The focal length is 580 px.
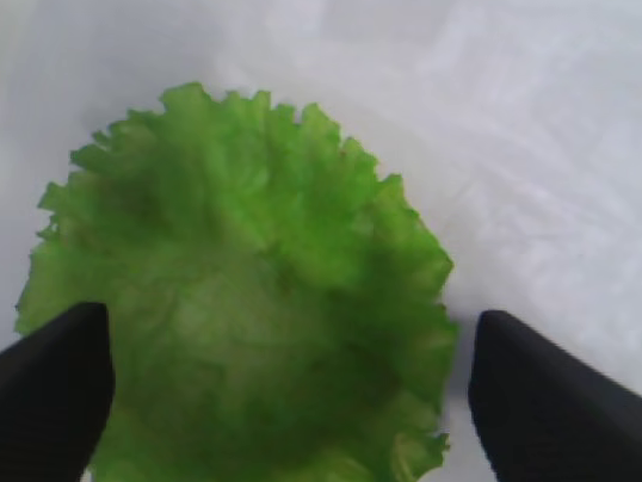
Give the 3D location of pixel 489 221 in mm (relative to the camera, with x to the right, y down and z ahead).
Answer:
(42, -5, 148)

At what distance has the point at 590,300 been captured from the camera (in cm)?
14.5

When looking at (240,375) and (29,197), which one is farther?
(29,197)

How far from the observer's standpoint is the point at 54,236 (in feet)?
0.508

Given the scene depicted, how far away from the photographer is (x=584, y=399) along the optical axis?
0.086 metres

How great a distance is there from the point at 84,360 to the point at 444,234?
0.090 meters

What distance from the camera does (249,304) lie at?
146 mm

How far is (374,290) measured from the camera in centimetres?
13.7

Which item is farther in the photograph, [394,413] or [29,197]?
[29,197]

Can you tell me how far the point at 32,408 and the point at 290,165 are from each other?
0.075 m

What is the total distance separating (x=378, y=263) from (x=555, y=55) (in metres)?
0.065

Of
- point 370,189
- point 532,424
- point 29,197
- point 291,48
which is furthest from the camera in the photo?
point 29,197

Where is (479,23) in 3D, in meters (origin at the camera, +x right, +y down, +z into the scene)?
(0.039, -0.053, 0.143)

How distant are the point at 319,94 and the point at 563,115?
2.38 inches

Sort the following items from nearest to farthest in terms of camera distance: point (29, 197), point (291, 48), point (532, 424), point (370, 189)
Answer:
1. point (532, 424)
2. point (370, 189)
3. point (291, 48)
4. point (29, 197)

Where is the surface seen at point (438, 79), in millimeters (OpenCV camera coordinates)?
(30, -41, 146)

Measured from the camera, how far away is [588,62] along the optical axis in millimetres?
139

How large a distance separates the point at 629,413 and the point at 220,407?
9.7 cm

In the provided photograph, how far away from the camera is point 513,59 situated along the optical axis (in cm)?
14.2

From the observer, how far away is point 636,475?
71 millimetres

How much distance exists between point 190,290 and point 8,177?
0.254 feet

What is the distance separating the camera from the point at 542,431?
95mm

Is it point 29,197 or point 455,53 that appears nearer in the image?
point 455,53
